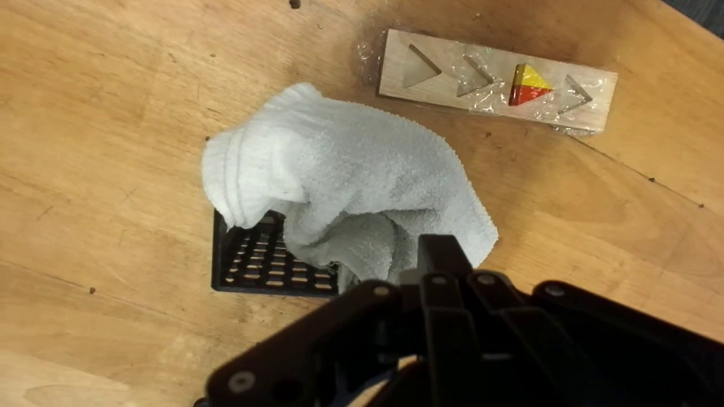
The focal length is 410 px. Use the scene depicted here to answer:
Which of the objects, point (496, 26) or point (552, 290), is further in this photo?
point (496, 26)

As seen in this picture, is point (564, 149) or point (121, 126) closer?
point (121, 126)

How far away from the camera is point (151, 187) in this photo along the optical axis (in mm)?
353

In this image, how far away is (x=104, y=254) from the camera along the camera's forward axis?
359 millimetres

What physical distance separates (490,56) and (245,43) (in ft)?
0.675

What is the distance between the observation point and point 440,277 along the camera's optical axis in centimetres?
12.8

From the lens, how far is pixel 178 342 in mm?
385

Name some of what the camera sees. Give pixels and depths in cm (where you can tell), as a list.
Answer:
- box (271, 265): 28.5 cm
- cloth (374, 159)
- light-wood strip (498, 82): 35.9 cm

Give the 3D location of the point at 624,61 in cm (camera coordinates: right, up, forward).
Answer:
(24.3, 13.5, 38.7)

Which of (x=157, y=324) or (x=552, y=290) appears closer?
(x=552, y=290)

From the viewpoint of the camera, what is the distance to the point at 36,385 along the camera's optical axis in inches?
14.77

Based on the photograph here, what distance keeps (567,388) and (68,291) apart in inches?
16.22

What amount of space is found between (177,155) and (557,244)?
369 millimetres

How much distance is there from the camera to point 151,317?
37.7cm

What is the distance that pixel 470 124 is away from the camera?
381 mm

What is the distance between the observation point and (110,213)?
1.158 ft

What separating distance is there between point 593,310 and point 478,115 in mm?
282

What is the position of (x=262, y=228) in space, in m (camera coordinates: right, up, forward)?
(-0.087, -0.019, 0.359)
